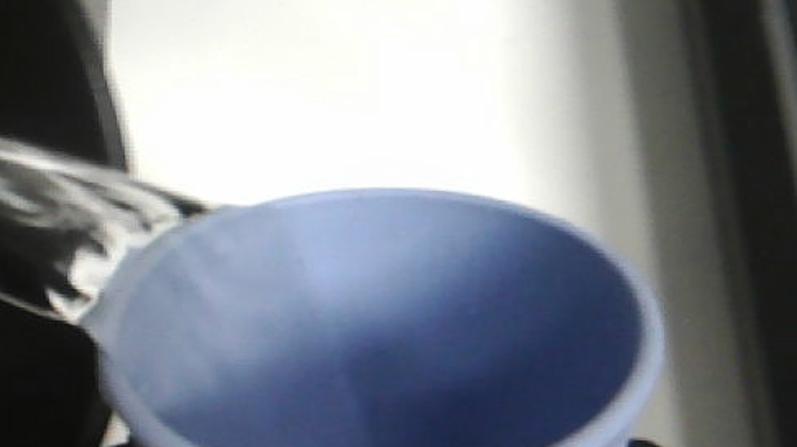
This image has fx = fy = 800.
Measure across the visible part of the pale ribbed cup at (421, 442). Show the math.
Physical size: about 5.5 cm
Edges: (137, 442), (625, 442)
Apparent size = 625 - 137 = 488 px
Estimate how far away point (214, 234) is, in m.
0.127
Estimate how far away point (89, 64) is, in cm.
20.4
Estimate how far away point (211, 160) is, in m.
0.430
